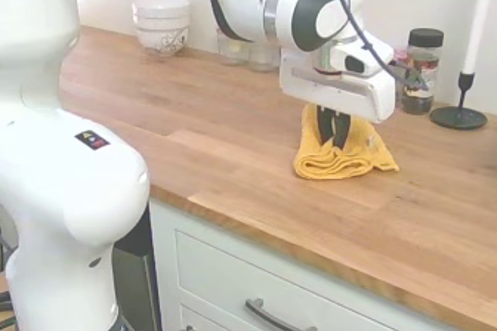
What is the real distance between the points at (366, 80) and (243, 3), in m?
0.204
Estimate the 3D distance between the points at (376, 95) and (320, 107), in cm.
12.3
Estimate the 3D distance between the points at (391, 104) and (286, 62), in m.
0.183
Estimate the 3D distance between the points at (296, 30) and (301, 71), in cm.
19.1
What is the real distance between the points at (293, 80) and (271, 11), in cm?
20.7
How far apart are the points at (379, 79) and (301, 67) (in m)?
0.138
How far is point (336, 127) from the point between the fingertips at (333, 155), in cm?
6.6
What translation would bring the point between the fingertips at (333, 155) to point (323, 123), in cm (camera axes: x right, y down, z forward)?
-2.4, -4.9, -3.7
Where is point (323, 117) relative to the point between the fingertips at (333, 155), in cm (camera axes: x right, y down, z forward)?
-2.5, -5.7, -4.4
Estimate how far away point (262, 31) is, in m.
0.763
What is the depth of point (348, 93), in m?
0.868
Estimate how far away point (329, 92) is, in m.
0.893
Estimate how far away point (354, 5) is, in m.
0.789
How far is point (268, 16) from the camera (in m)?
0.742
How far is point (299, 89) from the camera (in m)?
0.934
